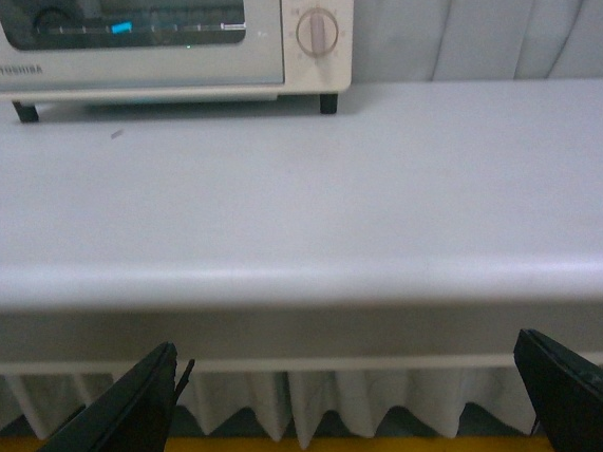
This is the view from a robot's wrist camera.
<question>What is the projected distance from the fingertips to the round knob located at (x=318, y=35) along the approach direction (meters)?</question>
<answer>0.404</answer>
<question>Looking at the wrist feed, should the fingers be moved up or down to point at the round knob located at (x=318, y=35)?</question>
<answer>up</answer>
